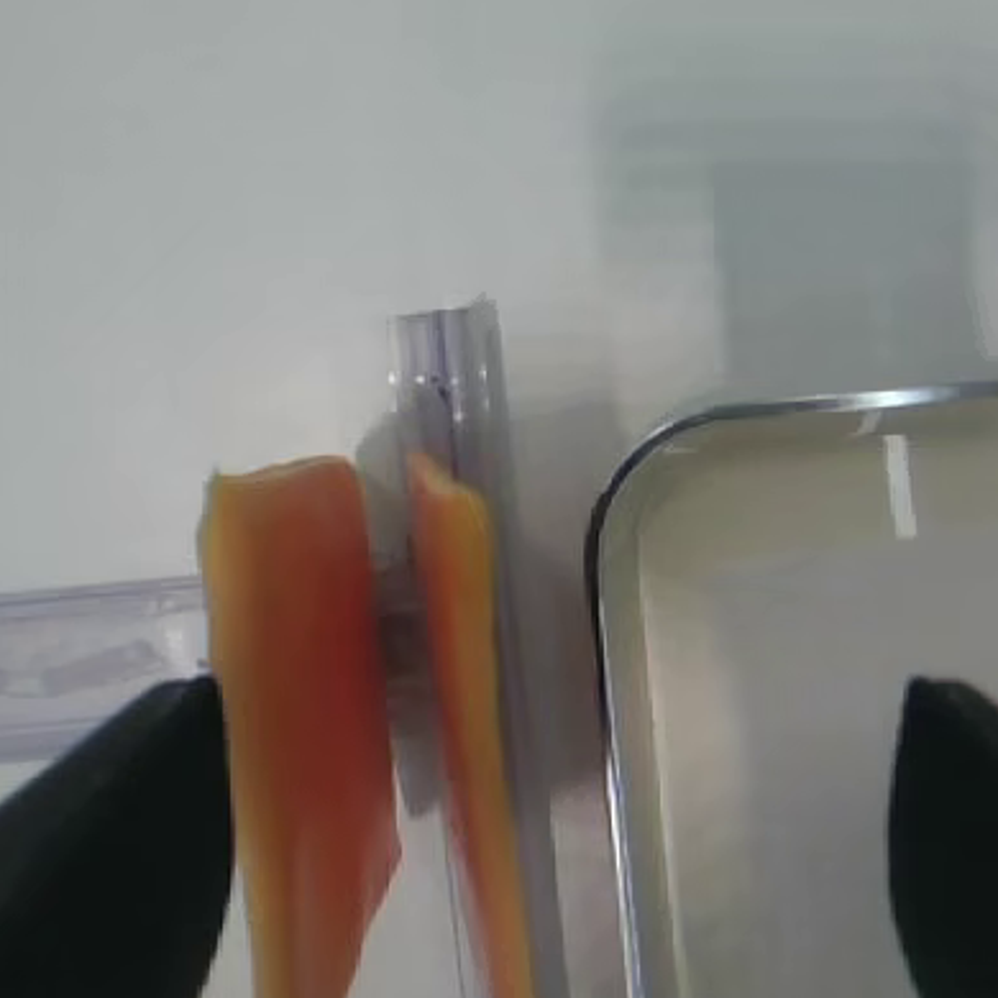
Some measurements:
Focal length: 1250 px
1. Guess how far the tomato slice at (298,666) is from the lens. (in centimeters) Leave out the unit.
18.5
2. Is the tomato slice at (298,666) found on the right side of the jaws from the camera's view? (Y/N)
N.
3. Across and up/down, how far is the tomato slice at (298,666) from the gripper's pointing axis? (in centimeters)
left 3.8; down 2.9
